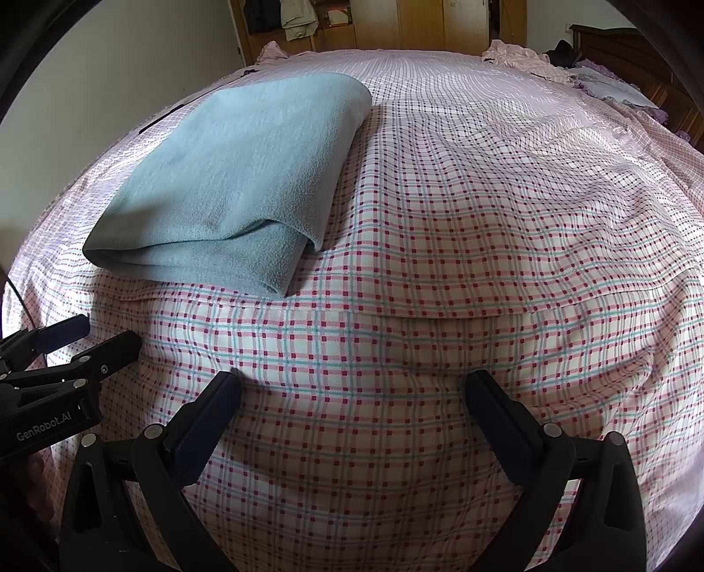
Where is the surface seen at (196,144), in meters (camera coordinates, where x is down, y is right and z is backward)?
(-0.113, -0.117, -0.158)

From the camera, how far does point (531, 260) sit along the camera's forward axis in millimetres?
106

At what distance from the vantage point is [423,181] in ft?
0.455

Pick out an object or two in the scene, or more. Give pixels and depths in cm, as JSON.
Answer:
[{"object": "sheet", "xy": [484, 219], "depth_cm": 12.0}, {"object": "pants", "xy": [237, 175], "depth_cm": 12.6}]

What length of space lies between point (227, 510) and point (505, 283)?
6.03 inches

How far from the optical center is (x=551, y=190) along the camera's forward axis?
0.416 ft

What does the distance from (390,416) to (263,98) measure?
23.7 centimetres

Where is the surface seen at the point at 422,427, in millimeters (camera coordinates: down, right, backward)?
(48, 26, -87)

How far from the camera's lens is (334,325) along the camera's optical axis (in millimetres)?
100

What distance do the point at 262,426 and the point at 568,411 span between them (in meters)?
0.123

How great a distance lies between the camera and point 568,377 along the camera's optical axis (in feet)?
0.266

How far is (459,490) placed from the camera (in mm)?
73

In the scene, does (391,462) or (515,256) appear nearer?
(391,462)

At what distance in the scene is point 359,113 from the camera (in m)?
0.162

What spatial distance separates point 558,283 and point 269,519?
15.9cm

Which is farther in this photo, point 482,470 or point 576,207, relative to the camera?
point 576,207

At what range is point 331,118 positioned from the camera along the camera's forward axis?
138 millimetres

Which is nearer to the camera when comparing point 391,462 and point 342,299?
point 391,462
